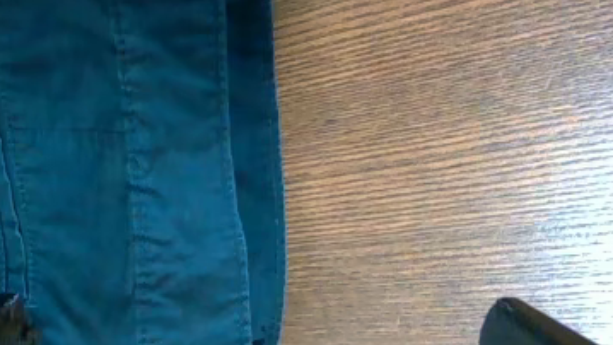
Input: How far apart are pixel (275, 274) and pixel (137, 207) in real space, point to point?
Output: 5.6 centimeters
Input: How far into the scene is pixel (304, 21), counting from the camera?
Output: 18.3 centimeters
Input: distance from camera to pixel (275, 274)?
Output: 20.6 centimeters
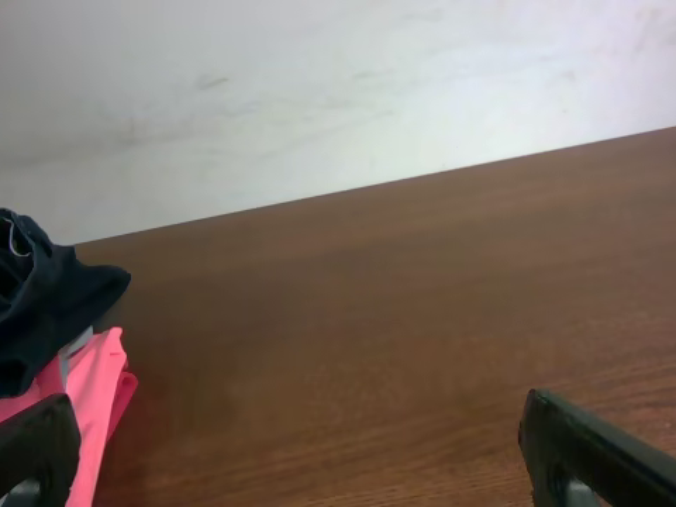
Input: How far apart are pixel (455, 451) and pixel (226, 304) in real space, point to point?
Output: 24.7 centimeters
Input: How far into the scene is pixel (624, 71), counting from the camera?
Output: 62.4 centimeters
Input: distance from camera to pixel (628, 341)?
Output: 33.5 centimeters
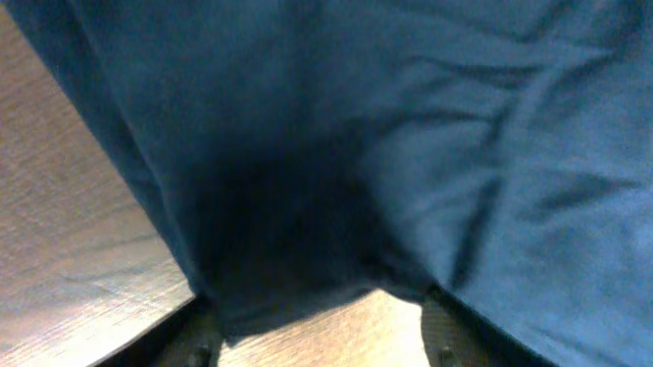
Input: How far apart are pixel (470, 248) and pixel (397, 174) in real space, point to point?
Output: 3.4 centimeters
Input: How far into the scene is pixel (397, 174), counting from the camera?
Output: 9.9 centimeters
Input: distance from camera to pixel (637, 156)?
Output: 10.0 centimeters
